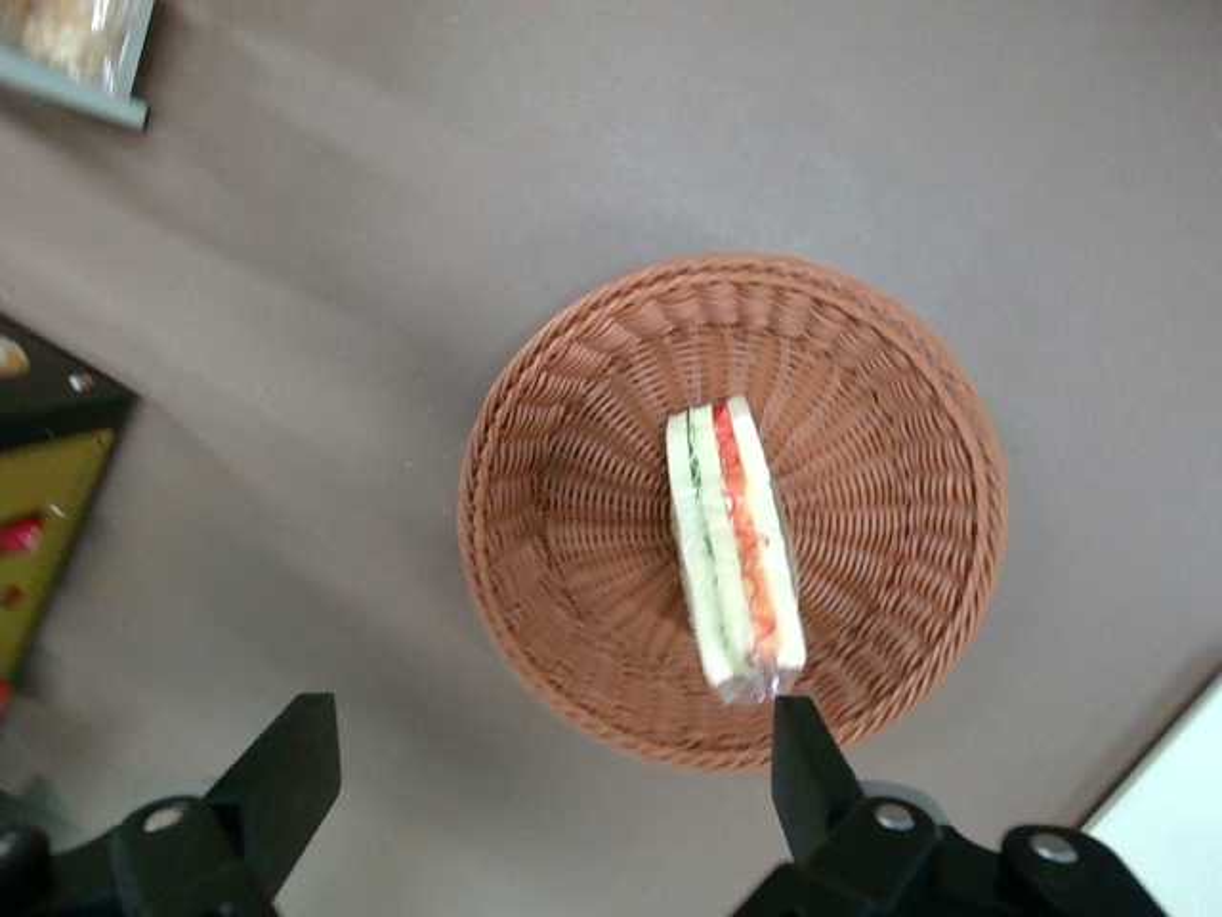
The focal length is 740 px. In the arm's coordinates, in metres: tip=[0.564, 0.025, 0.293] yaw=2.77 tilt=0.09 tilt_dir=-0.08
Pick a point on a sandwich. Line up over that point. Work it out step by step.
Sandwich: pixel (730, 545)
Spot straight below the gripper: (631, 466)
Error right in the image ≈ 0.052 m
Error up in the image ≈ -0.024 m
Image right, in the arm's axes = (cos(yaw), sin(yaw)) = (cos(2.77), sin(2.77)) = (-0.932, 0.363)
Image up, in the arm's axes = (-sin(yaw), cos(yaw)) = (-0.363, -0.932)
Move = error right * image right + error up * image up = 0.052 * (-0.932, 0.363) + (-0.024) * (-0.363, -0.932) = (-0.040, 0.041) m
Goal = tip + move = (0.564, 0.025) + (-0.040, 0.041) = (0.524, 0.066) m
Distance to move = sqrt((-0.040)^2 + 0.041^2) = 0.057 m
Lined up to begin with (within 0.02 m)? 0.057 >= 0.02, so no
